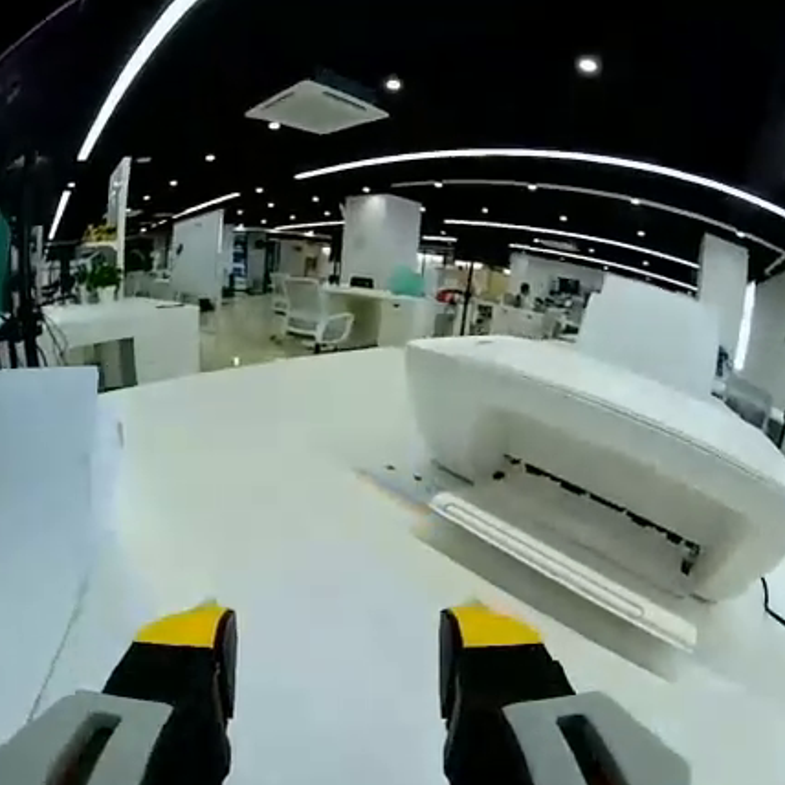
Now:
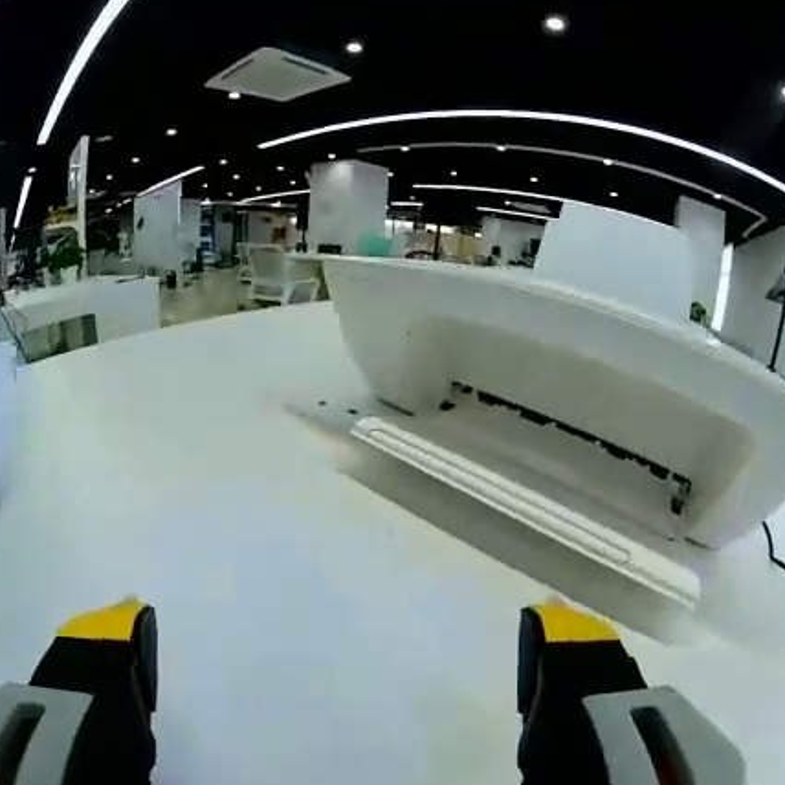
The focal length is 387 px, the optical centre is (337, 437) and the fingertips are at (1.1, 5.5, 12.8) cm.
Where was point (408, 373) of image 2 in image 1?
[471, 450]
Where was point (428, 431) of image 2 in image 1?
[489, 504]
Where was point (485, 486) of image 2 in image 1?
[534, 554]
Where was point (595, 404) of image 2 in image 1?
[622, 481]
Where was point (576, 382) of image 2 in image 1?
[607, 463]
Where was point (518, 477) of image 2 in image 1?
[559, 546]
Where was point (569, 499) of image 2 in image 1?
[598, 564]
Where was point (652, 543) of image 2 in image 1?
[661, 601]
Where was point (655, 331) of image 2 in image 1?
[670, 436]
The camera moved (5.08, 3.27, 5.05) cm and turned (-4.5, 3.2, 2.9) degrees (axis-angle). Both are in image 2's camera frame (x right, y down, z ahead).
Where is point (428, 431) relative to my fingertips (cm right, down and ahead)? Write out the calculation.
Same point in image 1: (489, 504)
Lens distortion: too large to triangulate
Depth ≈ 32.5 cm
Right of the camera = (x − centre x) × depth / focal length = (428 − 337) × 32.5 / 387 = 7.6 cm
Down from the camera = (y − centre y) × depth / focal length = (431 − 437) × 32.5 / 387 = -0.5 cm
Offset = (right, down, depth) − fingertips = (7.6, -0.5, 32.5) − (1.1, 5.5, 12.8) = (6.5, -6.0, 19.7) cm
Would the fingertips close on that exact spot? no
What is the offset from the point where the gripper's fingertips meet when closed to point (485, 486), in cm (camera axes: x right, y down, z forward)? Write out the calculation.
Same point in image 1: (534, 554)
Lens distortion: too large to triangulate
Depth ≈ 22.2 cm
Right of the camera ≈ 9.0 cm
Down from the camera ≈ 3.0 cm
Offset = (right, down, depth) − fingertips = (9.0, 3.0, 22.2) − (1.1, 5.5, 12.8) = (7.9, -2.5, 9.4) cm
Would the fingertips close on that exact spot? no
